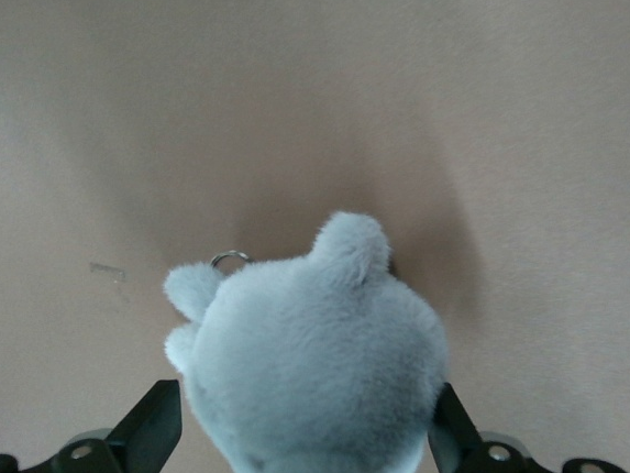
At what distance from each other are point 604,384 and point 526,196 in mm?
79

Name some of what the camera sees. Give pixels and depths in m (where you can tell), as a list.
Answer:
- grey plush toy (316, 351): 0.122 m
- small key ring (230, 259)

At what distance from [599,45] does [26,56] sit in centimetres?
22.4

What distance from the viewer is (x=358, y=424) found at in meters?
0.116

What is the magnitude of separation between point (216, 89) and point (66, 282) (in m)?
0.122

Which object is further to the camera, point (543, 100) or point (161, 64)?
point (161, 64)

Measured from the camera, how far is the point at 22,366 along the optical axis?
0.233 metres

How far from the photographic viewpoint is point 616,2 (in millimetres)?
130

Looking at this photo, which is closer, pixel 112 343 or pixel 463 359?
pixel 463 359

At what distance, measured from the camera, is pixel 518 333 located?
6.28 inches

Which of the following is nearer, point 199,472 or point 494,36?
point 494,36

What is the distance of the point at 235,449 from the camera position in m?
0.120

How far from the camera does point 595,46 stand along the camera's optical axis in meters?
0.134

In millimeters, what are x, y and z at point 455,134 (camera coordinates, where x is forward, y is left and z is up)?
(151, -50, 36)

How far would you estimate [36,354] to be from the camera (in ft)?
0.748

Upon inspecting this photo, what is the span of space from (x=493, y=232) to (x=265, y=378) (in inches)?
3.78

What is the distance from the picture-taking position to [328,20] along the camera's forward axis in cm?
15.4

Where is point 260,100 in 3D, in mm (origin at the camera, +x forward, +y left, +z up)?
(167, 21, 53)
